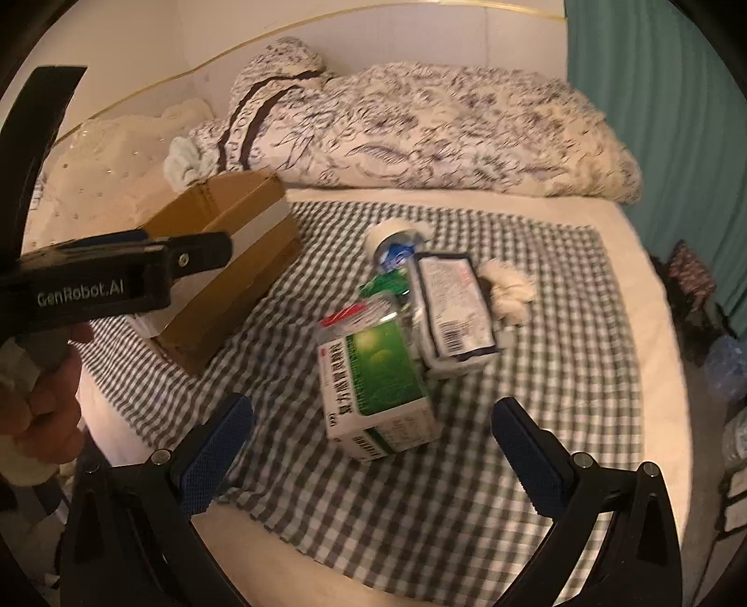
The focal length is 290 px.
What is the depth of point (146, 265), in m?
0.087
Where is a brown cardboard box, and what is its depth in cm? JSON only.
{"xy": [247, 205], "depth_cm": 32.7}
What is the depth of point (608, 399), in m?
0.223
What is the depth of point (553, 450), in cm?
6.7
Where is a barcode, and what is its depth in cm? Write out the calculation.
Position in the image: (449, 329)
Edges: (448, 322), (456, 351)
Size in the image = √((456 − 448)² + (351 − 322)²) = 30 px
Actual size ≈ 2.9 cm
Depth = focal length × actual size / size in the image = 290 × 2.9 / 30 = 28.0 cm
